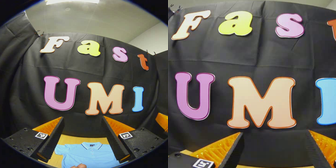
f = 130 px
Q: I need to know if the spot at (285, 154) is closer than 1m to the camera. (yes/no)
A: Yes.
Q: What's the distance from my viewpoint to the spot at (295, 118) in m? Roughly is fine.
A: 0.59m.
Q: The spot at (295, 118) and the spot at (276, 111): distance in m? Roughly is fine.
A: 0.11m.
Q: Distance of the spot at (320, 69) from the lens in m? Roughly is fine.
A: 0.64m.
